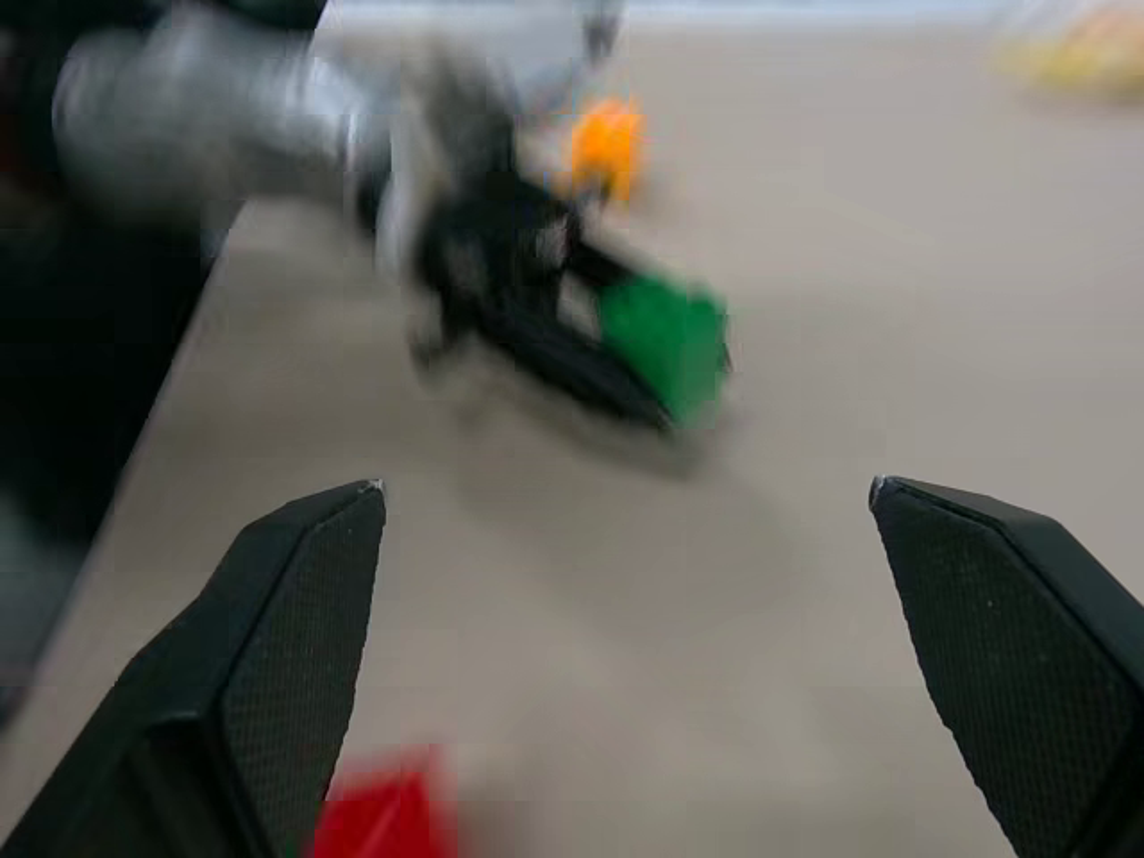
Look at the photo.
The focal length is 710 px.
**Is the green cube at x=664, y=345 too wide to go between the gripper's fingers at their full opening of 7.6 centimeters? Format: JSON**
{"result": false}

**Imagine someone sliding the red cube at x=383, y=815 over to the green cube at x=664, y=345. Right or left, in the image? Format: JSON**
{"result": "right"}

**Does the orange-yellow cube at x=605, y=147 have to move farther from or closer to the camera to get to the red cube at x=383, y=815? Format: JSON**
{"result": "closer"}

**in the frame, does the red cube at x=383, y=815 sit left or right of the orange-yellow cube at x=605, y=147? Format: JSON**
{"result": "left"}

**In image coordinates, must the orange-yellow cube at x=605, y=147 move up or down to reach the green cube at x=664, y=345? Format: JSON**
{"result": "down"}

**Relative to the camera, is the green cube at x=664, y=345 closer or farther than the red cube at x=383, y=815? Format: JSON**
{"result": "farther"}

